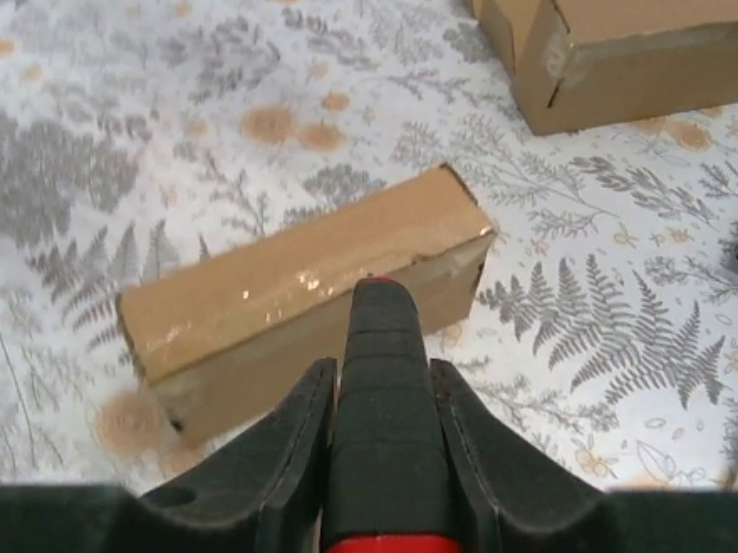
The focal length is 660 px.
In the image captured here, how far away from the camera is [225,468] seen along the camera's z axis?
0.085m

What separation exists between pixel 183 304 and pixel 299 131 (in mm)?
226

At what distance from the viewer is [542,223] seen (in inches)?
17.63

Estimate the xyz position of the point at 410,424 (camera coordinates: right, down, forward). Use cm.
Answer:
(0.6, 2.2, 9.9)

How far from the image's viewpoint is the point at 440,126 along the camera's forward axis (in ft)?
1.626

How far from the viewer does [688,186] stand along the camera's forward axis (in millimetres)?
468

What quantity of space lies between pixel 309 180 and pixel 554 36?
0.622 ft

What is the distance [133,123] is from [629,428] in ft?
1.306

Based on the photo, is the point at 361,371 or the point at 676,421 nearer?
the point at 361,371

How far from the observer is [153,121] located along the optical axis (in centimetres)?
49.3

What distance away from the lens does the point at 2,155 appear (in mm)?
473

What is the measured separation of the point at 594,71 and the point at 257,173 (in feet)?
0.787

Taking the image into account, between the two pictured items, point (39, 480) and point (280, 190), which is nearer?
point (39, 480)

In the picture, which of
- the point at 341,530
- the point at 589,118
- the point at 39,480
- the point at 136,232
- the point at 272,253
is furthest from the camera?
the point at 589,118

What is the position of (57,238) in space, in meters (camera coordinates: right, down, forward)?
(-0.202, -0.024, 0.434)

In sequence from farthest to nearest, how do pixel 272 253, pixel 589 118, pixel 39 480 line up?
pixel 589 118
pixel 39 480
pixel 272 253

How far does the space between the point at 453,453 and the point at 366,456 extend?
0.041 ft

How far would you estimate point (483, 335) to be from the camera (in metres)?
0.400

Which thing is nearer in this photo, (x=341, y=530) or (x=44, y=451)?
(x=341, y=530)

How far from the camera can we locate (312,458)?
0.306 feet

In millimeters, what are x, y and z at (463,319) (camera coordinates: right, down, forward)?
(59, 27, 406)

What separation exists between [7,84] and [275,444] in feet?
1.711

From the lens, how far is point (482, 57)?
1.770 feet
